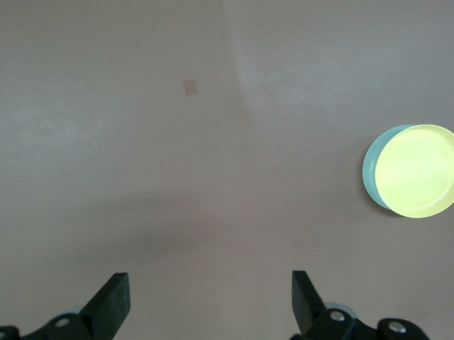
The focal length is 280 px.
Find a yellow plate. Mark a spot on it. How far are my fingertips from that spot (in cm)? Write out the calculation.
Where the fingertips would meet: at (211, 276), depth: about 16.4 cm
Yellow plate: at (415, 163), depth: about 53.7 cm
Forward = object depth - fingertip depth = 53.7 - 16.4 = 37.3 cm
Right of the fingertips: about 37.7 cm
Down from the fingertips: about -8.2 cm
Straight-line distance = sqrt(forward^2 + right^2 + down^2) = sqrt(37.3^2 + 37.7^2 + (-8.2)^2) = 53.7 cm
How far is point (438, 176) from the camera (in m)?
0.538
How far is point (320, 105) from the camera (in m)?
0.548
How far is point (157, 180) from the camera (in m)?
0.568
